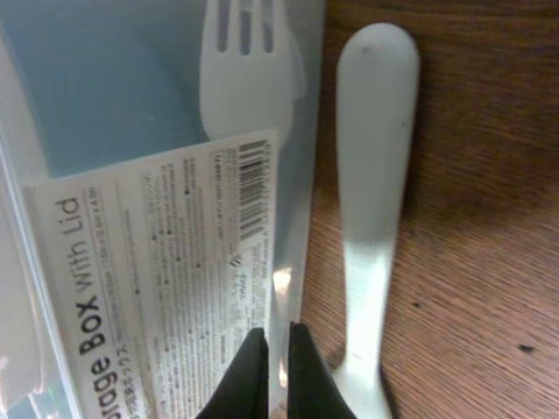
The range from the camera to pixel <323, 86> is 116 mm.
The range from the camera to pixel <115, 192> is 72 mm.
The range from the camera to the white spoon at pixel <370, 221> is 114 mm.
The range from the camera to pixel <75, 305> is 72 mm.
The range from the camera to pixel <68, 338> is 73 mm.
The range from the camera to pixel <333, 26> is 108 mm.
